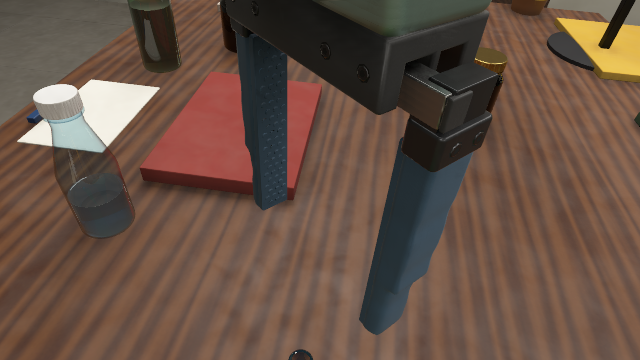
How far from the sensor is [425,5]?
8.9 cm

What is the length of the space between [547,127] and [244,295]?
0.545m

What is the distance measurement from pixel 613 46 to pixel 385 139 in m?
0.656

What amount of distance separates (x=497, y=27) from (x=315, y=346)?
91.5 cm

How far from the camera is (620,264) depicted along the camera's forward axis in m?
0.444

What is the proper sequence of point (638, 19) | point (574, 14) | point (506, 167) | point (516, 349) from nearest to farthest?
point (516, 349) → point (506, 167) → point (574, 14) → point (638, 19)

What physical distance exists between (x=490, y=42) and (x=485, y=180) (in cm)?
50.2

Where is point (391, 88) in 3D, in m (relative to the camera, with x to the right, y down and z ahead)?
(0.018, -0.022, 0.099)

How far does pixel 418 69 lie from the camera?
0.103m

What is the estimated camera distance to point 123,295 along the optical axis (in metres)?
0.382

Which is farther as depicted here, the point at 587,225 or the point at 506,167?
the point at 506,167

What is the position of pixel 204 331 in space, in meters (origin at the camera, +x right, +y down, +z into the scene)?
(-0.103, 0.135, 0.360)

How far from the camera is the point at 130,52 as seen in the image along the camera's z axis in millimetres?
766

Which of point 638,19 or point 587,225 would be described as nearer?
point 587,225

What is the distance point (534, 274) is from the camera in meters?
0.428

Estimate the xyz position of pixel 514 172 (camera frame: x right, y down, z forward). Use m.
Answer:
(0.268, -0.010, 0.556)

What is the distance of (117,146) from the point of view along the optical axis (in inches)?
21.68

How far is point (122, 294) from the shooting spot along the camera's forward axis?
1.257ft

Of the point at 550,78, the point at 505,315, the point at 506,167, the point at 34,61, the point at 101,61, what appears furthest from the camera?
the point at 34,61

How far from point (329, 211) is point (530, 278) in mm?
226

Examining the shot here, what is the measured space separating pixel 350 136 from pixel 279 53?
0.430 meters

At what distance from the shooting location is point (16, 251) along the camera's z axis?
0.413 meters

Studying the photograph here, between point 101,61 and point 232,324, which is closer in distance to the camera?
point 232,324
